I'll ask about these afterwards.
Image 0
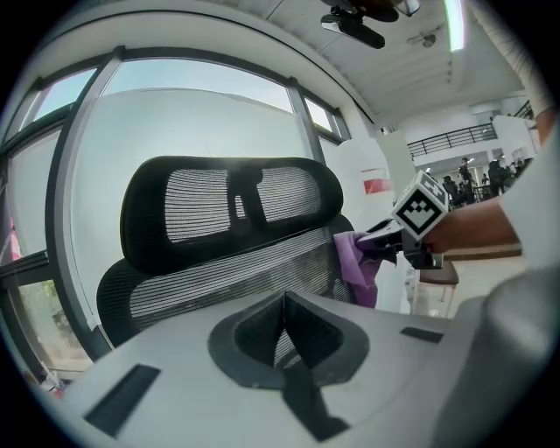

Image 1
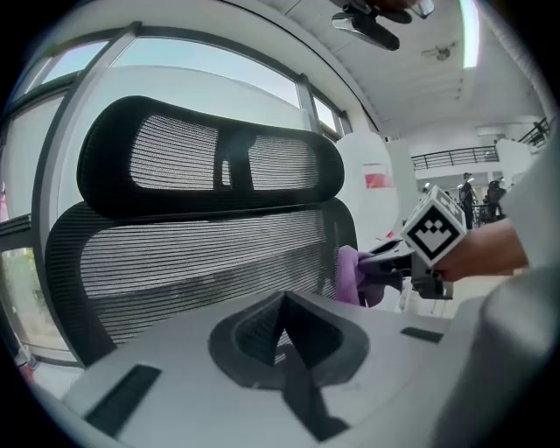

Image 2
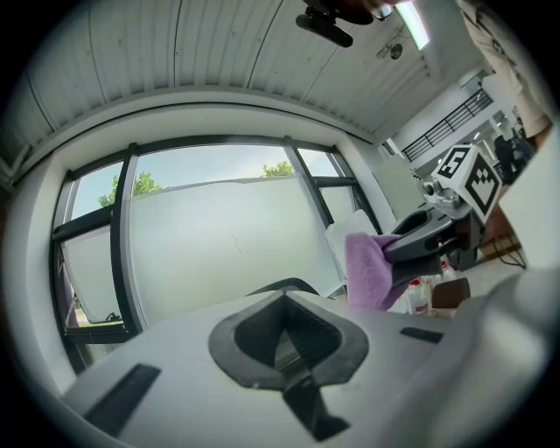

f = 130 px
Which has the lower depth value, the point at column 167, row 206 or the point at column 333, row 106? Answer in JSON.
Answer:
{"result": "point at column 167, row 206"}
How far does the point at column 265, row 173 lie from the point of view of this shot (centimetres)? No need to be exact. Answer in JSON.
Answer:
{"result_cm": 129}
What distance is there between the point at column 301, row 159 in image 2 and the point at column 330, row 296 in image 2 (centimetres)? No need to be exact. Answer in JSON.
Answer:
{"result_cm": 145}
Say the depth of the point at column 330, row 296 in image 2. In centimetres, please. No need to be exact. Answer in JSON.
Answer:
{"result_cm": 108}
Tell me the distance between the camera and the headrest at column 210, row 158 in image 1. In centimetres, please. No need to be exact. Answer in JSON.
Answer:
{"result_cm": 17}
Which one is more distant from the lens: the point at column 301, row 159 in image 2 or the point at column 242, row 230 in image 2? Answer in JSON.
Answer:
{"result": "point at column 301, row 159 in image 2"}
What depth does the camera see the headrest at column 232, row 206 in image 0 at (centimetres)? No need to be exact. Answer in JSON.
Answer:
{"result_cm": 21}
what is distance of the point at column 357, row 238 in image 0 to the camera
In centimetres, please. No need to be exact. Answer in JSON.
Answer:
{"result_cm": 28}
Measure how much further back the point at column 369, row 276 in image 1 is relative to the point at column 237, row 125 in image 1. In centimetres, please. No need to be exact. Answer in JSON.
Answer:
{"result_cm": 4}
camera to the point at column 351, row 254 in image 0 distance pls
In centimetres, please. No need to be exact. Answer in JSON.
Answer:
{"result_cm": 28}
